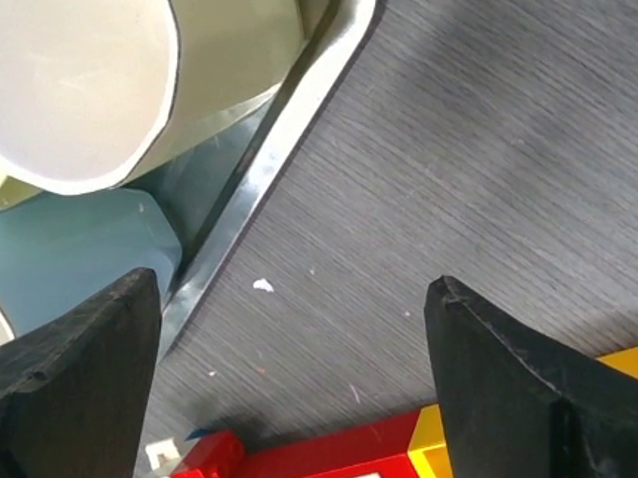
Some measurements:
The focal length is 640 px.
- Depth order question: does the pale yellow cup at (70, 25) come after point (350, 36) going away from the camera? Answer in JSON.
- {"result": false}
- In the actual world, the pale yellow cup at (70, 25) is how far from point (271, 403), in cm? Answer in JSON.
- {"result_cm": 20.1}
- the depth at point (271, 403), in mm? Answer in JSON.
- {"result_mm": 321}
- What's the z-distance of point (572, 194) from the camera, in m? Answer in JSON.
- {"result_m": 0.232}
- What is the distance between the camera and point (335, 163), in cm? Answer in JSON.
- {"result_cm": 26.3}
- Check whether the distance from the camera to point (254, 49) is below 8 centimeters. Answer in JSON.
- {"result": false}
